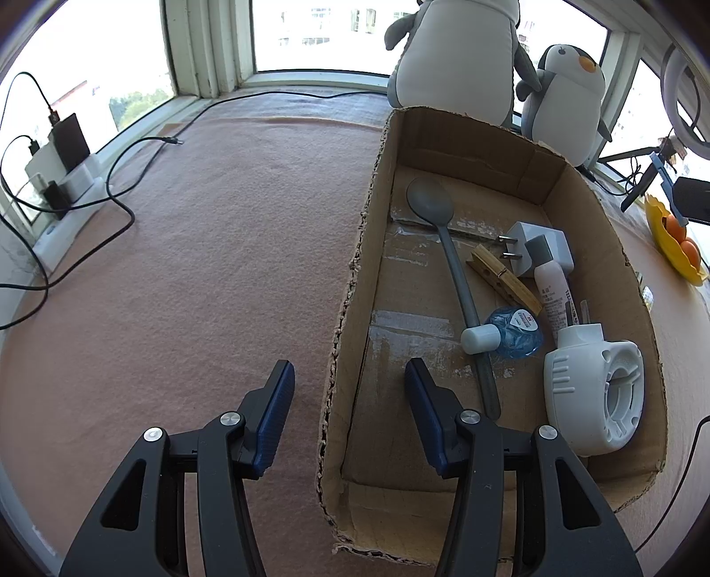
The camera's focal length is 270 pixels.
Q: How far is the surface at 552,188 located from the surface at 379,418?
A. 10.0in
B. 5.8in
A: A
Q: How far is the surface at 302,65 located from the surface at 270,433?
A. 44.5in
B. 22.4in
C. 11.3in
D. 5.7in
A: B
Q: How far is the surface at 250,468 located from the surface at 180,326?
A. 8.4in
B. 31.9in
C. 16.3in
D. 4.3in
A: D
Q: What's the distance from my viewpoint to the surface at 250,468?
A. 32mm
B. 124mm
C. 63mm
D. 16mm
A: C
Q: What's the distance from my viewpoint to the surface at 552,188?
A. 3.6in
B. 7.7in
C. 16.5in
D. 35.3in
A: B
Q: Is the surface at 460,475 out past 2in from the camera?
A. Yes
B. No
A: A
